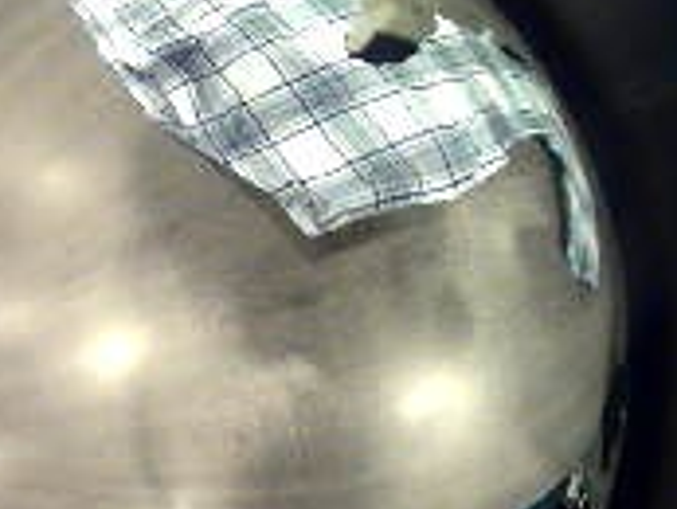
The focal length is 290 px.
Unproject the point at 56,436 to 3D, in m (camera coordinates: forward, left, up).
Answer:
(0.142, 0.226, -0.161)

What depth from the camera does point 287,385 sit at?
18.9 cm

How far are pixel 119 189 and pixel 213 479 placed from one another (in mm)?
233

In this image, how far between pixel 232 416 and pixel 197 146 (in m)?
0.182

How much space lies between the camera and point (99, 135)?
0.173 metres

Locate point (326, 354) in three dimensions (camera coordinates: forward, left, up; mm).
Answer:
(195, 4, -60)

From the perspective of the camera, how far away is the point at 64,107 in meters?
0.169

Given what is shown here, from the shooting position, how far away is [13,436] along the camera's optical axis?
0.126m

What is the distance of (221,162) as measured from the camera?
182mm

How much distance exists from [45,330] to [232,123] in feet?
0.711

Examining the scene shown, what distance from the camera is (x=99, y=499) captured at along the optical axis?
0.148 meters

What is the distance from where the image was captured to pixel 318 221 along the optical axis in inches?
6.90

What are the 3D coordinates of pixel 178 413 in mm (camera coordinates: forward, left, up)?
(171, 101, -112)

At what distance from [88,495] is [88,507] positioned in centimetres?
1.9

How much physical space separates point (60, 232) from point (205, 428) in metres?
0.193

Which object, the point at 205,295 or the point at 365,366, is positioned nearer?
the point at 205,295

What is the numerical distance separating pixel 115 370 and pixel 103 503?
0.498ft

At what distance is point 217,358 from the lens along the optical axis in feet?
0.590

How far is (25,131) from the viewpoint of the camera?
15.9 centimetres

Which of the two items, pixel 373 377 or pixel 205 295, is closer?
pixel 205 295
